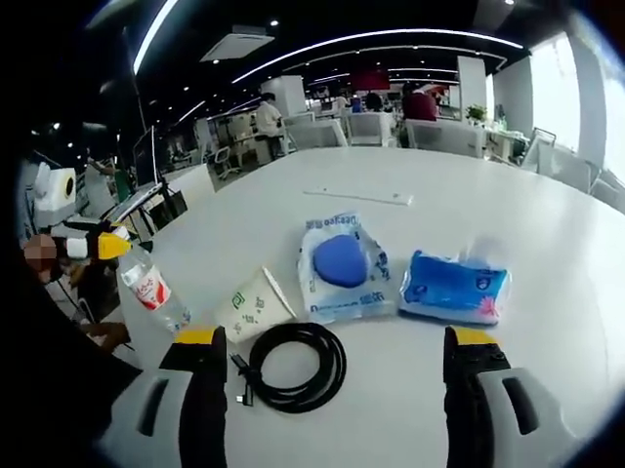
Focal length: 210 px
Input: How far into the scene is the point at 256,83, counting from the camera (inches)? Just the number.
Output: 171.8
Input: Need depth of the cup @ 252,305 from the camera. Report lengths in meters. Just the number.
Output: 0.210
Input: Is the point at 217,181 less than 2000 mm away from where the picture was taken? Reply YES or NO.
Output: NO
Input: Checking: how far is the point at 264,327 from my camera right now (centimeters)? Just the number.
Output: 21.5
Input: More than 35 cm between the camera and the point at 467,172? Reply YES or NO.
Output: YES
